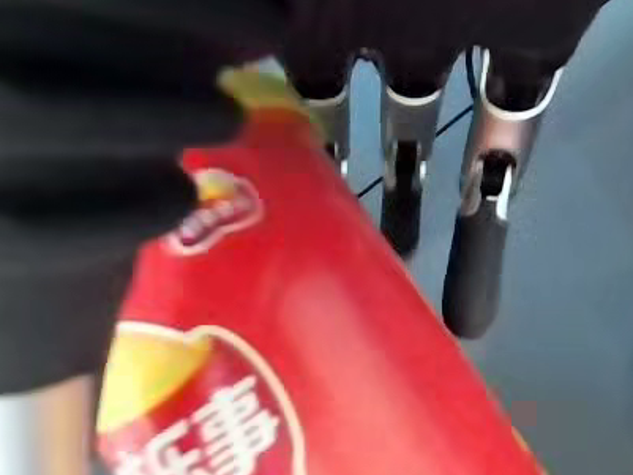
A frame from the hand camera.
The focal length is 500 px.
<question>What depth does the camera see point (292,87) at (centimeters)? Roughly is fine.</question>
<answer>roughly 10 cm</answer>
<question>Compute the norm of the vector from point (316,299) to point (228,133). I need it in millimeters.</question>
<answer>roughly 28 mm</answer>
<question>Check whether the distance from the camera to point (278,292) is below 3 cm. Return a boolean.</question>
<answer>false</answer>
